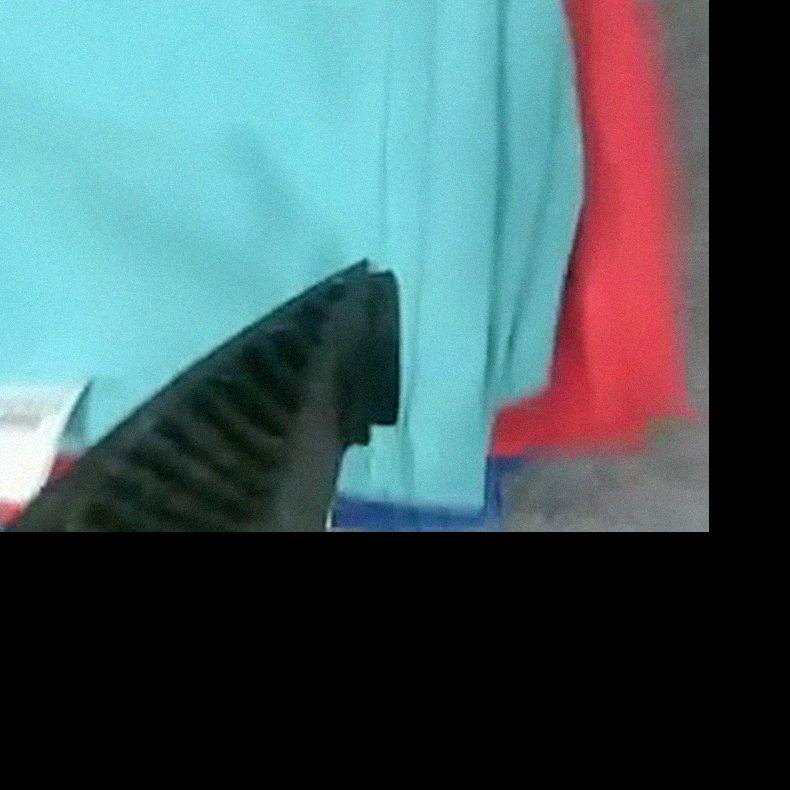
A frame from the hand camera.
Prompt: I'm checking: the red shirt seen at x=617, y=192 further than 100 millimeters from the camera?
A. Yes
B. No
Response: A.

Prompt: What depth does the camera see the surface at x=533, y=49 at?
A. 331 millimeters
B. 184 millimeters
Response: B.

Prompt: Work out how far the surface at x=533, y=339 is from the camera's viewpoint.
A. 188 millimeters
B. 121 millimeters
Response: A.

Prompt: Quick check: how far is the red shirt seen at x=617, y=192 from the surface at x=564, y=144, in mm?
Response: 18 millimeters

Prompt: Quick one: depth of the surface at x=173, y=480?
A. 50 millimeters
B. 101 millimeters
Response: B.

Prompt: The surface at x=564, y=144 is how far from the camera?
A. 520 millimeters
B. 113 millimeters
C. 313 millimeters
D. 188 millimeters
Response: D.

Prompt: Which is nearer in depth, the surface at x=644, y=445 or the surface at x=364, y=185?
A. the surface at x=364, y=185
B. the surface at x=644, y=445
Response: A.

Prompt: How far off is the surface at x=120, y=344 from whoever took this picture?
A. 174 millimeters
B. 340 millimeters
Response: A.

